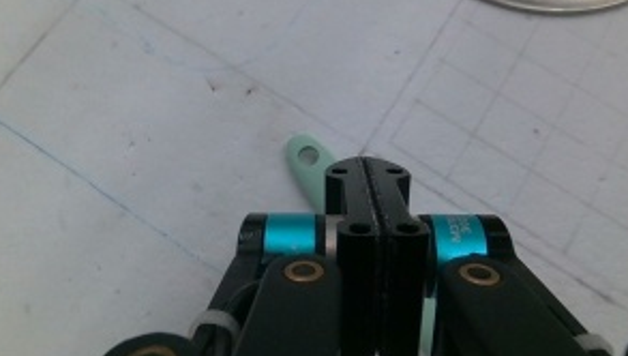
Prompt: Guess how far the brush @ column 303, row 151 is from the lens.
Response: Close to 0.165 m.

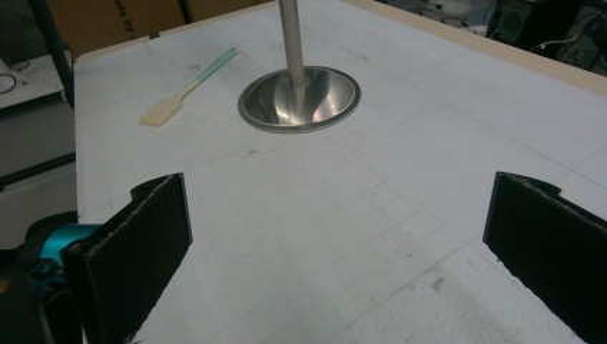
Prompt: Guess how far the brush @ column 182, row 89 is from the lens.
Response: Close to 0.417 m.

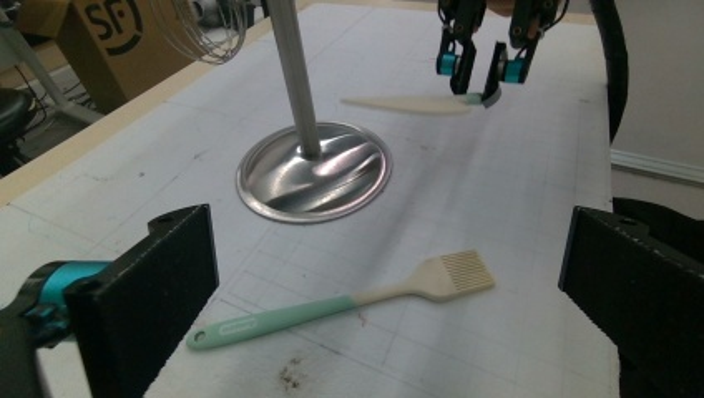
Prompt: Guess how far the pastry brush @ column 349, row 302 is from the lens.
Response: Close to 0.238 m.

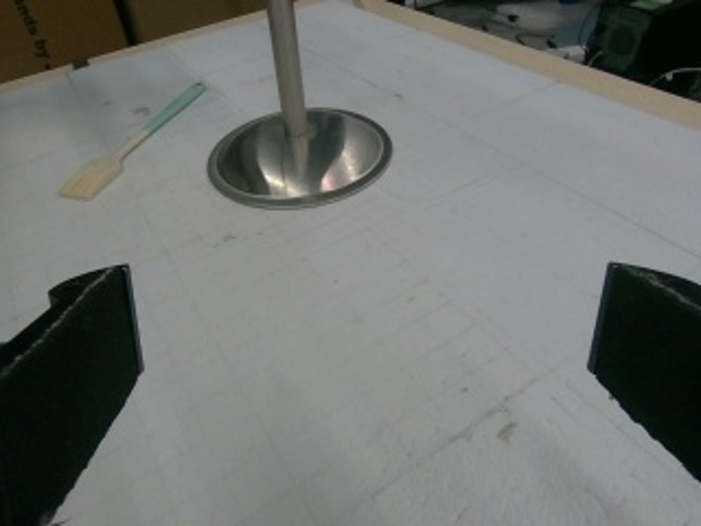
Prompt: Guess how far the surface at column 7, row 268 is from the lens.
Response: Close to 0.295 m.

